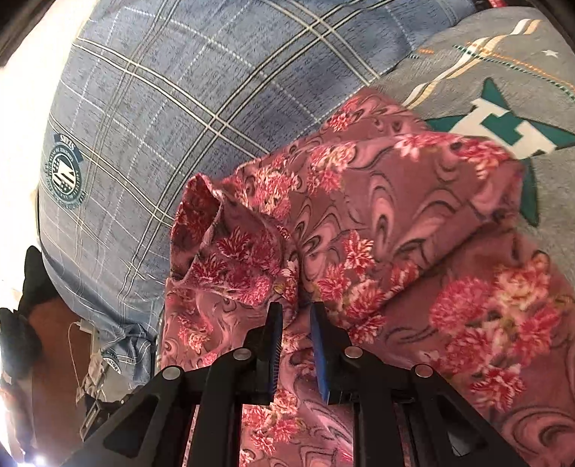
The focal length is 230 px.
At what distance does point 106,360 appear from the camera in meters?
0.41

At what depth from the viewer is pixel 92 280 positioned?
374 mm

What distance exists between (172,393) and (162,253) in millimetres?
318

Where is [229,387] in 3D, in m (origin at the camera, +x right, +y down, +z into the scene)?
(-0.018, 0.046, 0.058)

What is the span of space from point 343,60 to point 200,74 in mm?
154

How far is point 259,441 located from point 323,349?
103mm

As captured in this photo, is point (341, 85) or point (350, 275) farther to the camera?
point (341, 85)

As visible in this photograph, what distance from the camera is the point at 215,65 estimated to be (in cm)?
19.7

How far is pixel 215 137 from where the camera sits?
238mm

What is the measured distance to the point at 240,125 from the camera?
232mm

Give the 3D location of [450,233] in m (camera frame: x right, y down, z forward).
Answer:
(0.056, -0.001, 0.067)

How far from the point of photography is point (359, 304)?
9.7 cm

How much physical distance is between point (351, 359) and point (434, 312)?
3.7 cm

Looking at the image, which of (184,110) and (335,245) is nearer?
(335,245)

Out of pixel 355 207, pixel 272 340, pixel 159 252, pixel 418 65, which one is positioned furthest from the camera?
pixel 159 252

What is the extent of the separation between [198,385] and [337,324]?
0.232 ft

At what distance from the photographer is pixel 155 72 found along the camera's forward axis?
19.1 cm

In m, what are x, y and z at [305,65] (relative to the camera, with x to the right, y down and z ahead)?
(0.018, -0.174, 0.194)

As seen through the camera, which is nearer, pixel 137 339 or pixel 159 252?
pixel 159 252

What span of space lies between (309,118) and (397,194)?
7.06 inches

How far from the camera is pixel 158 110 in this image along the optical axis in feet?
0.71

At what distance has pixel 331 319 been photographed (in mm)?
109

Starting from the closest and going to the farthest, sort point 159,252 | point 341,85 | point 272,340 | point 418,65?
point 272,340, point 418,65, point 341,85, point 159,252
